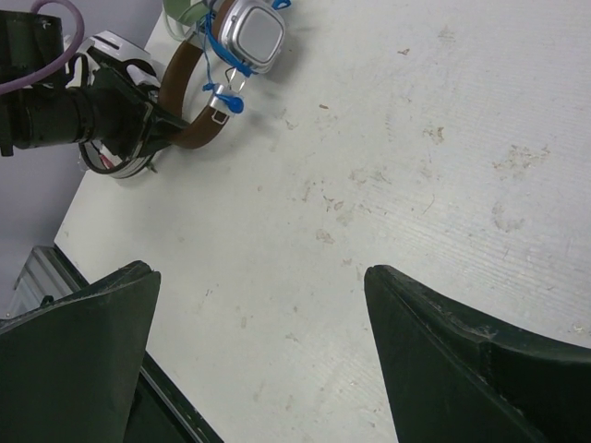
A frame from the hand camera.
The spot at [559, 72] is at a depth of 12.4 in.
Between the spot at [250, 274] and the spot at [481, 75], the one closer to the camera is the spot at [481, 75].
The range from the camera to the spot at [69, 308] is 3.5 in.
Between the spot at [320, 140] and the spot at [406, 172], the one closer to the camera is the spot at [406, 172].
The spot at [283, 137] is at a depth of 17.5 in.
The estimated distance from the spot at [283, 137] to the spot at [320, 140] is 2.0 in.
